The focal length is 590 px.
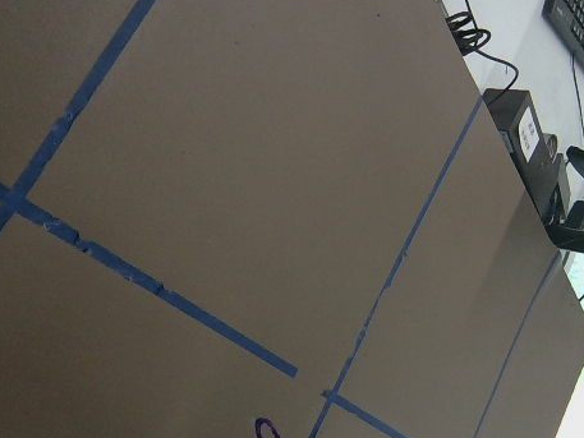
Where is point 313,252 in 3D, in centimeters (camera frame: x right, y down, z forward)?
(2.0, 3.1, 55.7)

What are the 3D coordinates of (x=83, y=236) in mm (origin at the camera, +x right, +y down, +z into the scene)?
(-136, 12, 387)

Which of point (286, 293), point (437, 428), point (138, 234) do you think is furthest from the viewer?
point (437, 428)

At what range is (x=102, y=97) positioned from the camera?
37.9 cm

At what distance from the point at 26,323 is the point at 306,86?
0.29 meters

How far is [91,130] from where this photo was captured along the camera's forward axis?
1.238 feet

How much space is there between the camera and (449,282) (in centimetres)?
76.0

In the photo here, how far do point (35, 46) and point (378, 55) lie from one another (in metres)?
0.33

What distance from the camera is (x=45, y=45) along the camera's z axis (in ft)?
1.14

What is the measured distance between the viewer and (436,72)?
2.125 ft

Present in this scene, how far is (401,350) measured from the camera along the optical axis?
70.8 cm

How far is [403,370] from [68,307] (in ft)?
1.49

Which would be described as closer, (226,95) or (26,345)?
(26,345)

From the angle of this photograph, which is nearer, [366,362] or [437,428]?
[366,362]

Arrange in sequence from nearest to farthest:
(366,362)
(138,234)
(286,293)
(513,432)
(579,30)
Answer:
(138,234), (286,293), (366,362), (513,432), (579,30)

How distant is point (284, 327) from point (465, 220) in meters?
0.33

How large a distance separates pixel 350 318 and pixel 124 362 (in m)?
0.27

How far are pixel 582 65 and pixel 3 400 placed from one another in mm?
1192

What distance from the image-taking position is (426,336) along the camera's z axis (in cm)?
74.6

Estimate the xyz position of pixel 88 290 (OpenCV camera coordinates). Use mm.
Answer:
(-136, 48, 396)

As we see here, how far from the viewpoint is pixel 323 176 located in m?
0.55

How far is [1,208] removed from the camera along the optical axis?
346 mm
